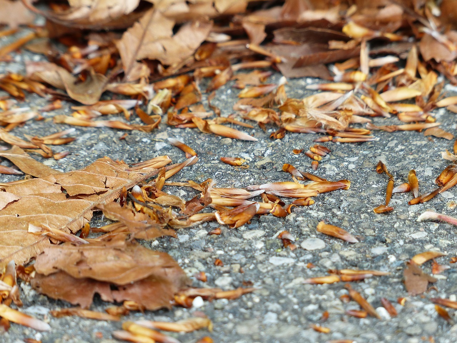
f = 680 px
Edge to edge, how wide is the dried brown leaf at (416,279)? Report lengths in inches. 0.3 in
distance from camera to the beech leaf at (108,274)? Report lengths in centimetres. 21.7 cm
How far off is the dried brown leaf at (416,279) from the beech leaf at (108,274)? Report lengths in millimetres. 99 mm
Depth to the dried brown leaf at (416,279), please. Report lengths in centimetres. 22.2 cm
